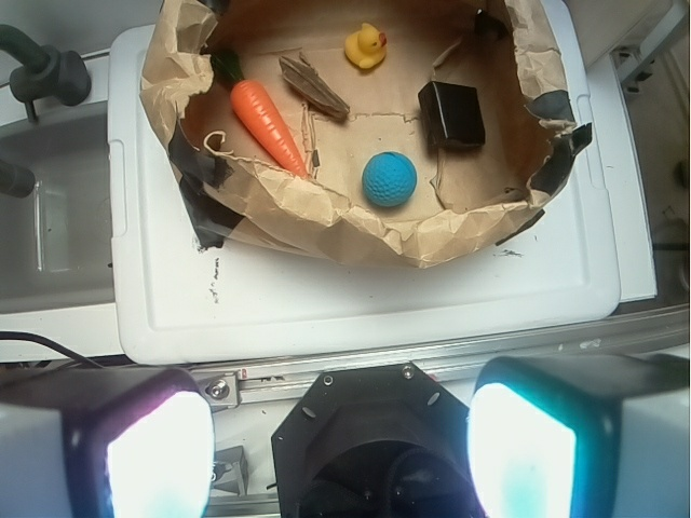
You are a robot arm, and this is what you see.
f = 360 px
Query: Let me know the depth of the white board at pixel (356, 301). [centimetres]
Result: The white board at pixel (356, 301) lies at roughly 28.2 centimetres from the camera.
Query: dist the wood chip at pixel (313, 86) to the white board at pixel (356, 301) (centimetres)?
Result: The wood chip at pixel (313, 86) and the white board at pixel (356, 301) are 17.3 centimetres apart.
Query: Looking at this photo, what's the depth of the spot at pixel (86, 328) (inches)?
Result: The spot at pixel (86, 328) sits 11.5 inches from the camera.
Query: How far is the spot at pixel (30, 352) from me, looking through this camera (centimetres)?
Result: The z-distance from the camera to the spot at pixel (30, 352) is 29.2 centimetres.
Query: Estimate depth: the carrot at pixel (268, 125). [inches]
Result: The carrot at pixel (268, 125) is at a depth of 10.7 inches.
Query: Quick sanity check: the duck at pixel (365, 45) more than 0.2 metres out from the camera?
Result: yes
